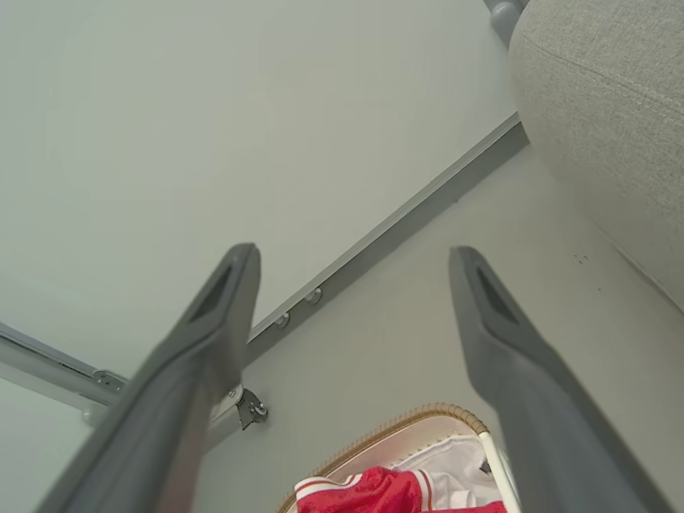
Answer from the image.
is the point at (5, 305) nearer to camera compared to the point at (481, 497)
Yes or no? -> No
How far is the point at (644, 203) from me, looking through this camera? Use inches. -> About 12.1 inches
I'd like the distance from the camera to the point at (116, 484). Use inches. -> About 2.4 inches
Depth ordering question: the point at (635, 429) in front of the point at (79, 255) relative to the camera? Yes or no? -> Yes
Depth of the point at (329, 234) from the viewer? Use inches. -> About 35.0 inches
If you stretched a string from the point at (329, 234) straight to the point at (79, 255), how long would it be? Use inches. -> About 18.0 inches
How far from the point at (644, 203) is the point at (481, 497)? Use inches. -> About 13.6 inches
